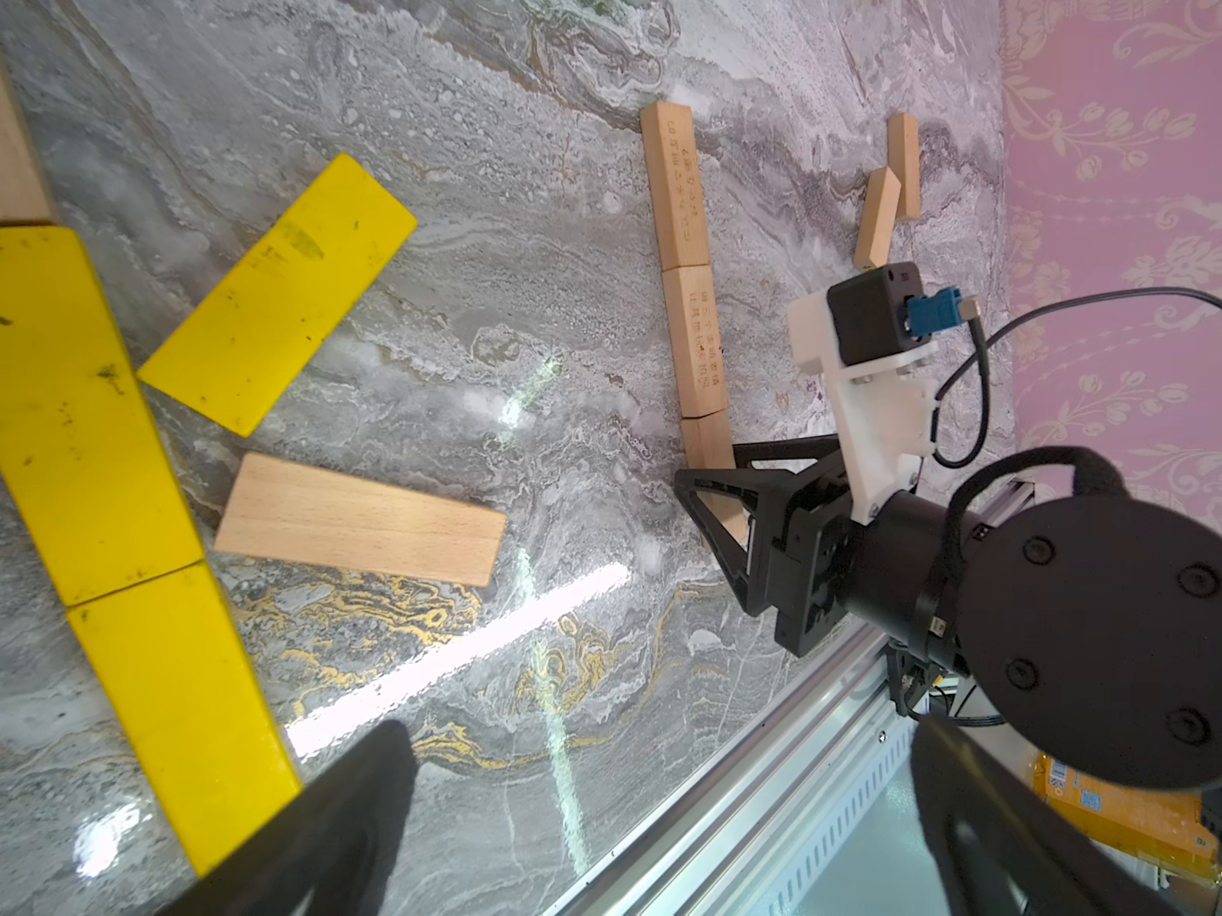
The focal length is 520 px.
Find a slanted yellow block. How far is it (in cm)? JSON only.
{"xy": [242, 346], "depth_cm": 15.8}
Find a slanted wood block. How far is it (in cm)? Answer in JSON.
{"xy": [687, 281], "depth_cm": 27.3}
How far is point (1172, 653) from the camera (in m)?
0.105
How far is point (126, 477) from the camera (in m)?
0.142
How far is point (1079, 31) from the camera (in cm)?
56.6
